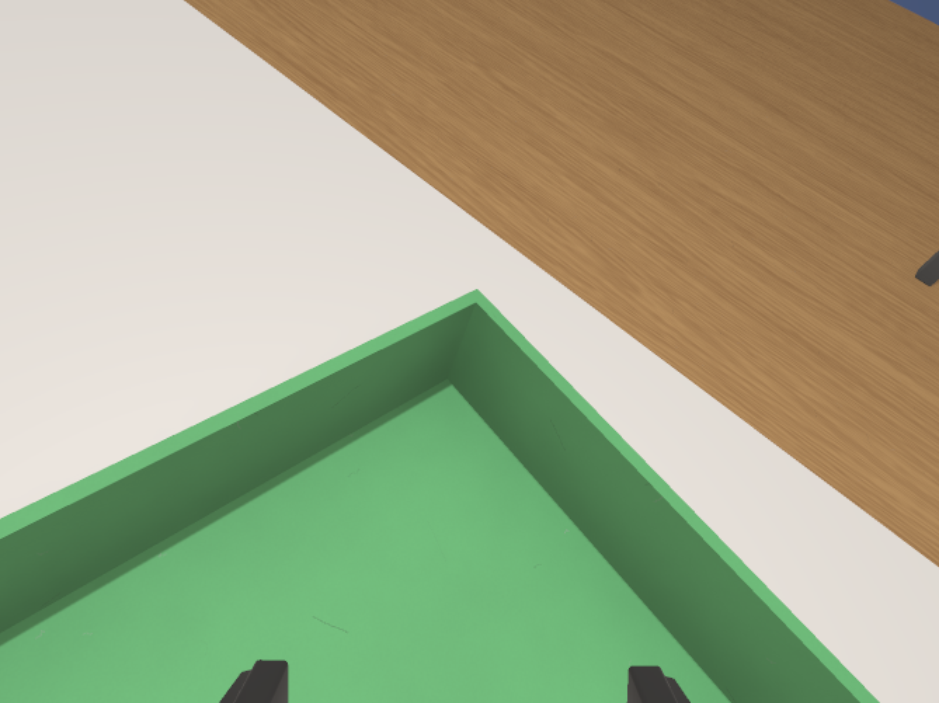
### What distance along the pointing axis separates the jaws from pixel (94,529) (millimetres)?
Still 59 millimetres.

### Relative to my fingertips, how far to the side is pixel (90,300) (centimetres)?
14.8 centimetres to the left.

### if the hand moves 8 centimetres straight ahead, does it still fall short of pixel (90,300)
yes

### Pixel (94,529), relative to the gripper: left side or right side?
The answer is left.

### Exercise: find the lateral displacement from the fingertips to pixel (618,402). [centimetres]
It's 6.9 centimetres to the right.

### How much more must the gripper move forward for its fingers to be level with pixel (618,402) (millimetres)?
Something like 175 millimetres.

